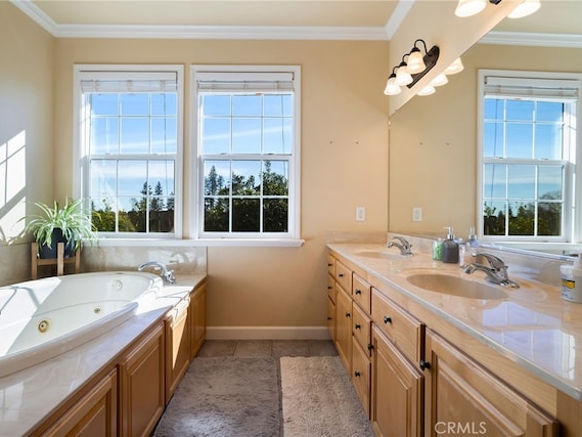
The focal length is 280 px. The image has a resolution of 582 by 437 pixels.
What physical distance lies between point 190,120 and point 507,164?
2.25m

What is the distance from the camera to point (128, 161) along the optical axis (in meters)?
2.45

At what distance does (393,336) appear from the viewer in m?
1.14

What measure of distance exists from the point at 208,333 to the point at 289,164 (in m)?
1.65

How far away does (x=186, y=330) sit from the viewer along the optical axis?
1846mm

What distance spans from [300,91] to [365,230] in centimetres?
135

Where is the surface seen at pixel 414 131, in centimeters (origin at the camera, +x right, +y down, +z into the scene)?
(92, -65, 212)

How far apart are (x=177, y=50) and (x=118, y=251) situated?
5.96ft

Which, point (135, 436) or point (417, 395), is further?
point (135, 436)

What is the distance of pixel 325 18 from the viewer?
7.41ft

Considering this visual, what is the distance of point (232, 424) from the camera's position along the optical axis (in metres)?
1.44

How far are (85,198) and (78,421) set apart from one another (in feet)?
7.09

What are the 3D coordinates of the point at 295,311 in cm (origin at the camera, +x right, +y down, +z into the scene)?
(3, 82, 243)

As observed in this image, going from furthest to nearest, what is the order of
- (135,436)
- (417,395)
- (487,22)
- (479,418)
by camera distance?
(487,22), (135,436), (417,395), (479,418)

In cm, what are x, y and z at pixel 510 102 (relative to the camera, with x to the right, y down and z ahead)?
(99, -52, 129)

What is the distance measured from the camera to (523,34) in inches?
47.6

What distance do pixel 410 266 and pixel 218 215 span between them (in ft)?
5.45

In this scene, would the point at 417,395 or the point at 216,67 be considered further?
the point at 216,67

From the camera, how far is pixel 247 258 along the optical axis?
7.89ft

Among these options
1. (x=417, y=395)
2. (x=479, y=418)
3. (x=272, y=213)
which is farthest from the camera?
(x=272, y=213)

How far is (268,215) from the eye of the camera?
251 cm

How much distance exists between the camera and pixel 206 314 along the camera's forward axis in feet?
7.72

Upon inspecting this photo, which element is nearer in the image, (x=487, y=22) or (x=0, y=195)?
(x=487, y=22)
